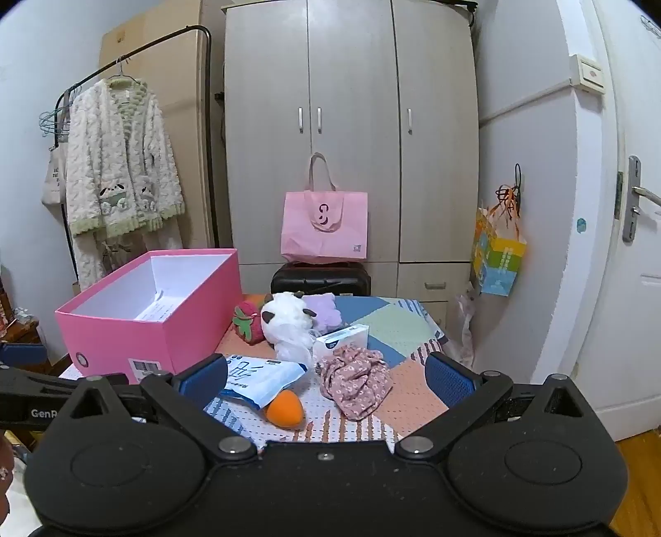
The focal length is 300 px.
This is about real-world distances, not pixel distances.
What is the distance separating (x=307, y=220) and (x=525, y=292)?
80.4 centimetres

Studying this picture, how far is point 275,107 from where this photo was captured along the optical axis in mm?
1071

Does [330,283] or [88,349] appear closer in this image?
[88,349]

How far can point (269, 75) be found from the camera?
101.7cm

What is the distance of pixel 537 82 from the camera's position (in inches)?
23.13

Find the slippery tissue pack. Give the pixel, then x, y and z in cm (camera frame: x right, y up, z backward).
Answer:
(265, 378), at (-6.5, -9.9, -31.7)

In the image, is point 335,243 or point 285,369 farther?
point 335,243

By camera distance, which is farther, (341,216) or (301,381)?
(341,216)

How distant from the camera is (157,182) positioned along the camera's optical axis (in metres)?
1.13

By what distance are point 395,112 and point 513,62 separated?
0.53 m

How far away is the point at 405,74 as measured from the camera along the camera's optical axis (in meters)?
1.00

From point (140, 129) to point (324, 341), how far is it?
122.4 cm

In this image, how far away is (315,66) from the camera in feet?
3.28

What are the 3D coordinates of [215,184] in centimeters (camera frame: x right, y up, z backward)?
(-54.3, 50.8, -139.5)

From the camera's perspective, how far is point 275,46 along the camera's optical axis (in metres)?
0.96

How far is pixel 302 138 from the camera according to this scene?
1.12 metres

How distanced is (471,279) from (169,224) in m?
1.43

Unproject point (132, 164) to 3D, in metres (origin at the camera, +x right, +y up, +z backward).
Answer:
(-0.778, 0.496, -0.994)

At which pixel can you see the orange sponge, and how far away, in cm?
[285, 409], 28.9 cm
